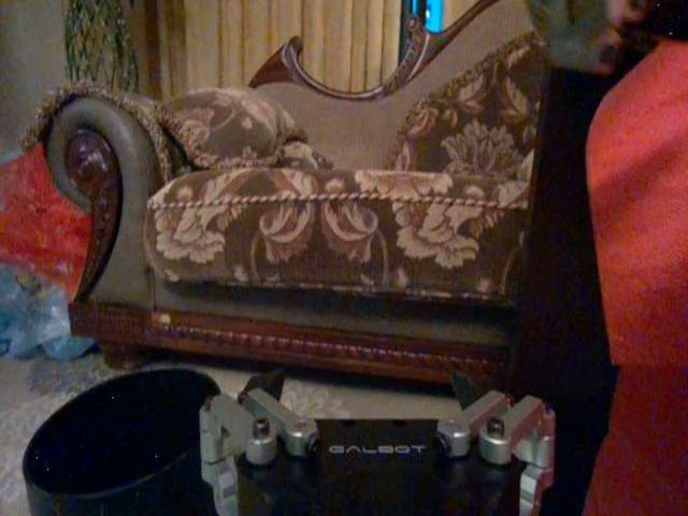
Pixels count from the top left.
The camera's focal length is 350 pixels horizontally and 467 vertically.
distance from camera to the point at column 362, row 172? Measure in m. 0.872 m, roughly.
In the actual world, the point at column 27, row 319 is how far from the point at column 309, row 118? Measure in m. About 1.209 m.
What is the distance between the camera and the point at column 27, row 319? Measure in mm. Approximately 1097 mm.
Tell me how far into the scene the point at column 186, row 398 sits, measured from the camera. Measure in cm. 56.5 cm, roughly.
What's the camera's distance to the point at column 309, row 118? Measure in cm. Estimated at 168.0 cm.
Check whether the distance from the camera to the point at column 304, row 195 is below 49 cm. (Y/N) N
